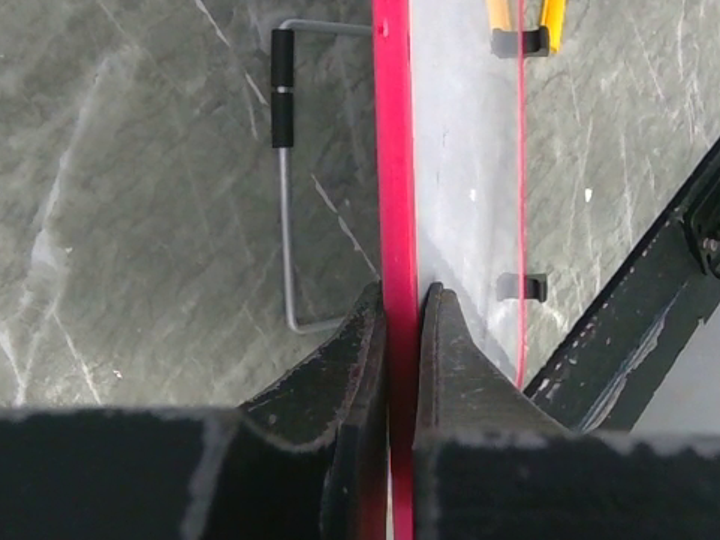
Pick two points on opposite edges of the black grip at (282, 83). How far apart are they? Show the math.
Physical size: about 5.4 cm
Edge pixels: (282, 30), (282, 147)
Size in the image = 147 - 30 = 117 px
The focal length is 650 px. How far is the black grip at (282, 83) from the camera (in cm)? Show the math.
Depth = focal length * physical size / size in the image = 650 * 5.4 / 117 = 30.0 cm
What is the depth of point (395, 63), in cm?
11.6
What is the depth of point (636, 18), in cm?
48.6
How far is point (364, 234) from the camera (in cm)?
34.8
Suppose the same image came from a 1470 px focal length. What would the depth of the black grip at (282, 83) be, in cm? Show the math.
Depth = focal length * physical size / size in the image = 1470 * 5.4 / 117 = 67.8 cm
